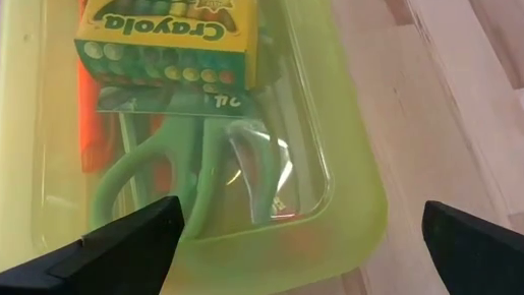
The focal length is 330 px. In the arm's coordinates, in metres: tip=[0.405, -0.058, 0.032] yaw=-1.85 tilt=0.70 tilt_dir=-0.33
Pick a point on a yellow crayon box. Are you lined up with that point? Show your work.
Yellow crayon box: pixel (170, 24)
Spot straight below the gripper: (295, 235)
Gap right in the image ~ -0.054 m
Gap up in the image ~ 0.074 m
Image right, in the arm's axes = (cos(yaw), sin(yaw)) = (cos(-1.85), sin(-1.85)) = (-0.276, -0.961)
Image up, in the arm's axes = (-sin(yaw), cos(yaw)) = (0.961, -0.276)
Move = gap right * image right + gap up * image up = -0.054 * (-0.276, -0.961) + 0.074 * (0.961, -0.276) = (0.086, 0.031) m
Goal = tip + move = (0.405, -0.058) + (0.086, 0.031) = (0.491, -0.027) m
Length of the move = sqrt(0.086**2 + 0.031**2) = 0.091 m
Lined up (within 0.02 m)? 0.091 >= 0.02, so no
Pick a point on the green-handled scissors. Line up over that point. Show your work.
Green-handled scissors: pixel (189, 172)
Spot straight below the gripper: (295, 235)
Gap right in the image ~ -0.049 m
Gap up in the image ~ 0.026 m
Image right, in the arm's axes = (cos(yaw), sin(yaw)) = (cos(-1.85), sin(-1.85)) = (-0.276, -0.961)
Image up, in the arm's axes = (-sin(yaw), cos(yaw)) = (0.961, -0.276)
Move = gap right * image right + gap up * image up = -0.049 * (-0.276, -0.961) + 0.026 * (0.961, -0.276) = (0.039, 0.040) m
Goal = tip + move = (0.405, -0.058) + (0.039, 0.040) = (0.444, -0.018) m
Length of the move = sqrt(0.039**2 + 0.040**2) = 0.056 m
Lined up already (within 0.02 m)? 0.056 >= 0.02, so no
